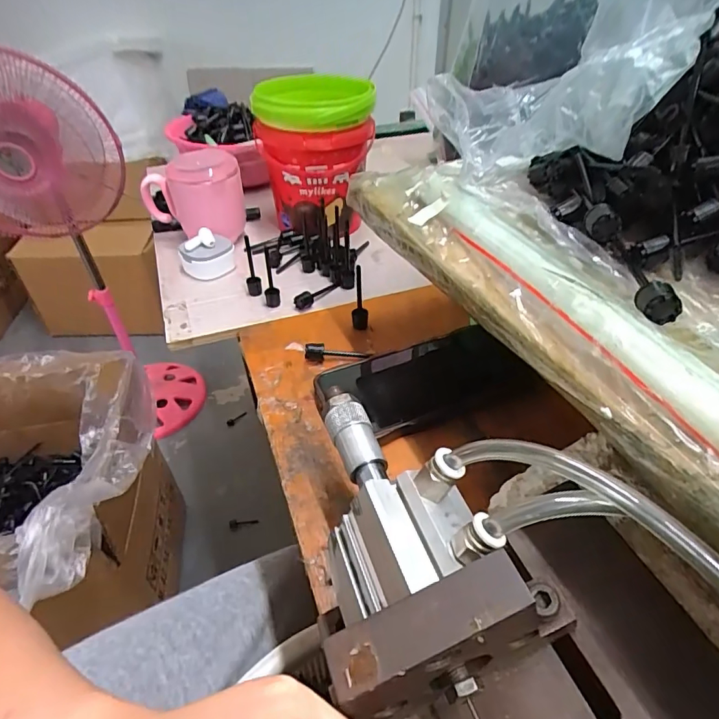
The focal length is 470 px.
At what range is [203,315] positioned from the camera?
462 millimetres

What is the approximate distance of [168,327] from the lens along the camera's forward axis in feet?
1.47

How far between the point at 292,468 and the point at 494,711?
0.18 metres

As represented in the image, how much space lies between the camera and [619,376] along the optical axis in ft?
0.59

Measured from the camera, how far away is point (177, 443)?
4.039 feet

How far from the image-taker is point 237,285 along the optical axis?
49.8cm

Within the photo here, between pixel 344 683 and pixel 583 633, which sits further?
pixel 583 633

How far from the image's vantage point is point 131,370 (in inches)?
32.24

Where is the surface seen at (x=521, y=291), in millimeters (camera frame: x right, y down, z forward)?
(79, -33, 227)

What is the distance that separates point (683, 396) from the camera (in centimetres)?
16.3

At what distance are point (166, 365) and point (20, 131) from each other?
0.73m

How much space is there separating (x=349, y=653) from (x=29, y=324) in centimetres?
190.0

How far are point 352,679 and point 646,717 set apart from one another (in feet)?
0.38

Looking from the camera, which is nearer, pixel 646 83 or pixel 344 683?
pixel 344 683

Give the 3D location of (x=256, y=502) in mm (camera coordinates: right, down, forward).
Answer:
(-242, 337, 1100)

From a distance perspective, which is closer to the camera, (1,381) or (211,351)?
(1,381)

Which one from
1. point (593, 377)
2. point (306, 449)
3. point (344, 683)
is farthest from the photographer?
point (306, 449)

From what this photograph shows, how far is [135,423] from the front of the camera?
0.73 metres

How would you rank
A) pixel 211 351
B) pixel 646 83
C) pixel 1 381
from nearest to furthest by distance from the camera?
pixel 646 83 → pixel 1 381 → pixel 211 351

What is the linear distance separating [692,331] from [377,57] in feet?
4.66

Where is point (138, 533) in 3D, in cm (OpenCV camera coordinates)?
(-34.6, 27.3, 73.5)

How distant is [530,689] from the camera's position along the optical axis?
0.19m

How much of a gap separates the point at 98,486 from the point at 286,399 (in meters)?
0.35
